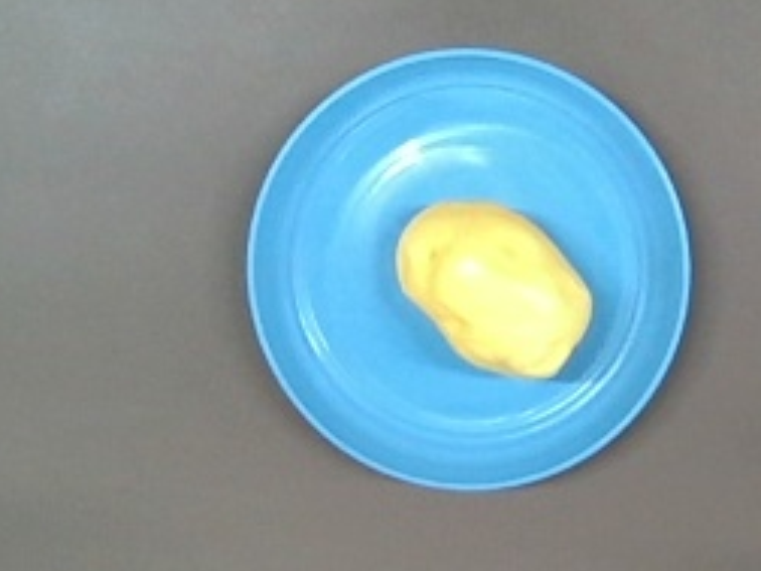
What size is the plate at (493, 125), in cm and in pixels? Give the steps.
Actual span ≈ 19.8 cm
Edges: (249, 268), (690, 268)
Span in the image = 690 - 249 = 441 px
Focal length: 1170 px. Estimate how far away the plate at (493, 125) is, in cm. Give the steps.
Distance from the camera = focal length × actual span / span in the image = 1170 × 19.8 / 441 = 52.5 cm
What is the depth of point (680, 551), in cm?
56.0
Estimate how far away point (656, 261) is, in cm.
52.7
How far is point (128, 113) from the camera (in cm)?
54.0
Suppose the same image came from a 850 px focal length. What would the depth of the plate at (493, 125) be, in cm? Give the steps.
Distance from the camera = focal length × actual span / span in the image = 850 × 19.8 / 441 = 38.2 cm
